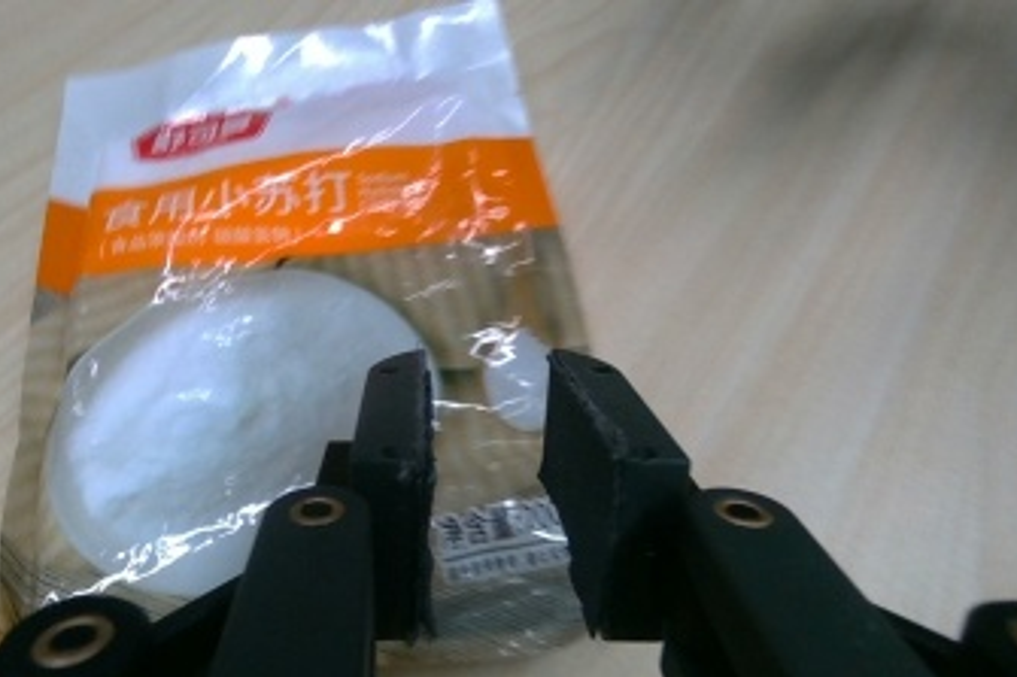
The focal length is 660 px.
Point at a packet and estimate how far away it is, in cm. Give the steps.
Location: (305, 214)
Opposite edges: (32, 327), (584, 333)
Apparent size = √((584 − 32)² + (333 − 327)²) = 552 px
Physical size ≈ 14.7 cm
Depth = focal length × physical size / apparent size = 660 × 14.7 / 552 = 17.6 cm
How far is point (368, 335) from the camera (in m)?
0.17
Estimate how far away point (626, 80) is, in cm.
24.0
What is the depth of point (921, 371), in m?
0.17
